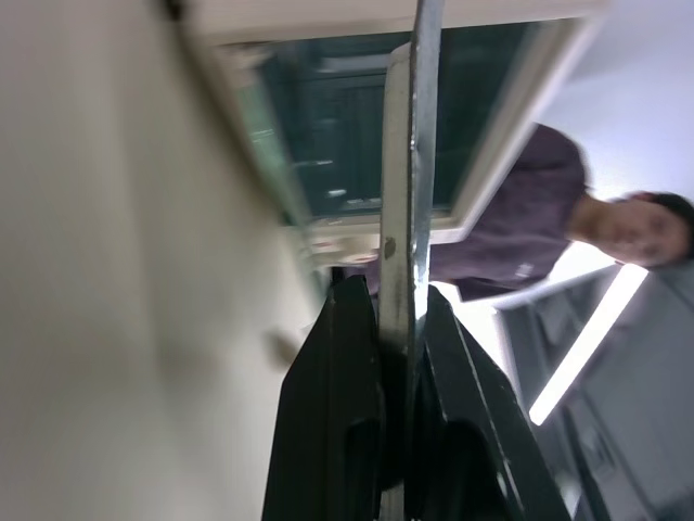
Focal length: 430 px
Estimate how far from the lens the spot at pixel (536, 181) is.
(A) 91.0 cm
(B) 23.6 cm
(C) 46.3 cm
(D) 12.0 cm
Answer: (A) 91.0 cm
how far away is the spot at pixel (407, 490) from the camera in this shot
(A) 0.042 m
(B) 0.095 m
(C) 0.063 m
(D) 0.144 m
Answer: (C) 0.063 m
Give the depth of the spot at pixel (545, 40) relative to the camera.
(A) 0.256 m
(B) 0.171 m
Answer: (A) 0.256 m
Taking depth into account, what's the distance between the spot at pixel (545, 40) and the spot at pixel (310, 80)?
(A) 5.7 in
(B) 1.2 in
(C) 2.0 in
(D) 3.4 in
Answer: (A) 5.7 in
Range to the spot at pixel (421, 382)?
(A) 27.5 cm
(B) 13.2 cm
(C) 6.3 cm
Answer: (C) 6.3 cm
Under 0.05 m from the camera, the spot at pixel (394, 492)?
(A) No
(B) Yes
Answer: (A) No
